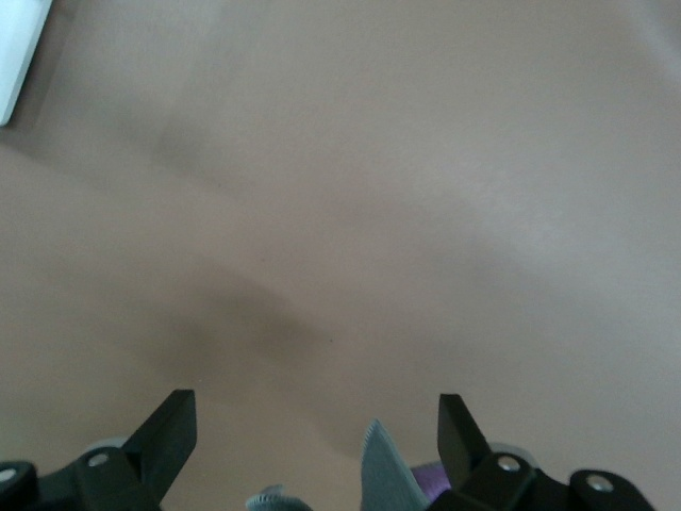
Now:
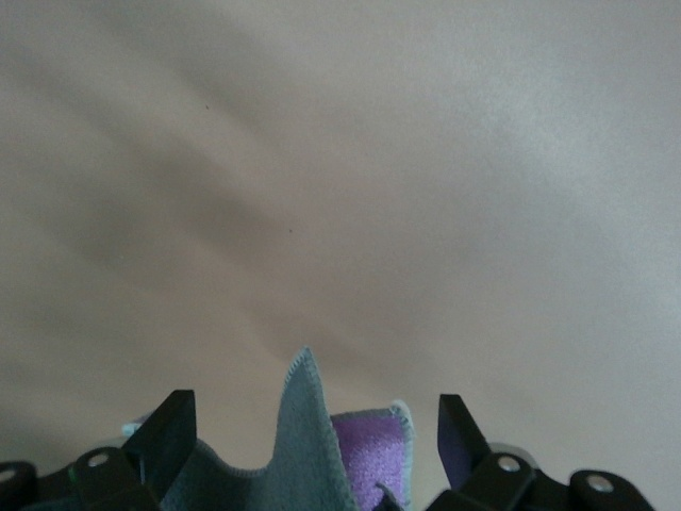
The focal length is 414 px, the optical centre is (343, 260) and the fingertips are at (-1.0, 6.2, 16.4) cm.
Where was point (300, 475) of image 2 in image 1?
[389, 508]
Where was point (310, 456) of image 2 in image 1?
[395, 493]
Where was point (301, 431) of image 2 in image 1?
[383, 477]
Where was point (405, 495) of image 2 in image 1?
out of view
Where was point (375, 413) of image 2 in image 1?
[433, 465]
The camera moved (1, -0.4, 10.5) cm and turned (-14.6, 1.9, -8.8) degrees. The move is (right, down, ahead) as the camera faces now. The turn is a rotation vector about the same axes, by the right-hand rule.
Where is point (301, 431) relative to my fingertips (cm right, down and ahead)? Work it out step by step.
Match in image 1: (383, 477)
Lens distortion: small
With the camera's turn undone = (383, 477) rotated by (14.6, -1.9, 8.8) degrees = (343, 358)
Shift in y = 358 - 431 = -73 px
Pixels from centre = 358 - 260 = 98 px
Depth = (focal length * move down - pixels from centre * move ahead) / shift = (414 * (-0.4) - 98 * 10.5) / (-73) = (-165.6 - 1029) / (-73) = -1194.6 / (-73) = 16.4 cm
Right of the camera = (x - centre x) * depth / focal length = (301 - 343) * 16.4 / 414 = -1.7 cm
Down from the camera = (y - centre y) * depth / focal length = (431 - 260) * 16.4 / 414 = 6.8 cm
From the fingertips = (right, down, depth) - fingertips = (-1.7, 6.8, 16.4) - (-1.0, 6.2, 16.4) = (-0.7, 0.6, 0.0) cm
Would closing now pinch that exact spot? yes
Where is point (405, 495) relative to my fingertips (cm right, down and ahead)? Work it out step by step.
Match in image 1: out of view, so can't triangulate
Depth by eye: about 19.4 cm
Right of the camera: about 2.9 cm
Down from the camera: about 11.2 cm
From the fingertips = (right, down, depth) - fingertips = (2.9, 11.2, 19.4) - (-1.0, 6.2, 16.4) = (3.9, 5.0, 3.0) cm
Would closing now pinch that exact spot? no
